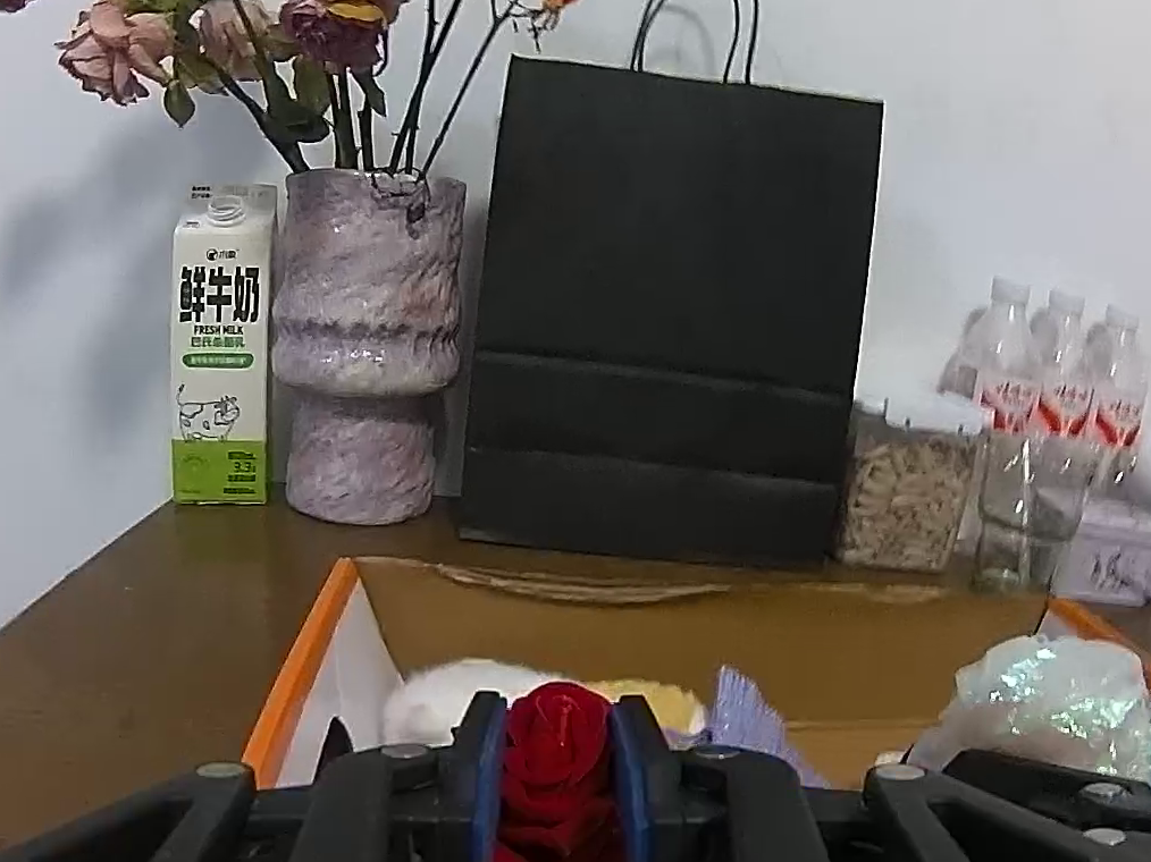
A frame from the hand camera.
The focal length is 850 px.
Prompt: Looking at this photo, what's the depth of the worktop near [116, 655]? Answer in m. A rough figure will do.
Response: 0.37 meters

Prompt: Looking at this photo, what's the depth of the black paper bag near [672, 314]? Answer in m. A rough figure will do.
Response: 0.53 meters

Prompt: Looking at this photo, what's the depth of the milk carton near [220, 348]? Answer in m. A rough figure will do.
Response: 0.55 meters

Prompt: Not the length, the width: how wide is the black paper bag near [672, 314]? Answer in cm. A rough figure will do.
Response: 25 centimeters

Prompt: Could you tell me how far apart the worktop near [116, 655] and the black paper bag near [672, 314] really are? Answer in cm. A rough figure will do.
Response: 38 centimeters

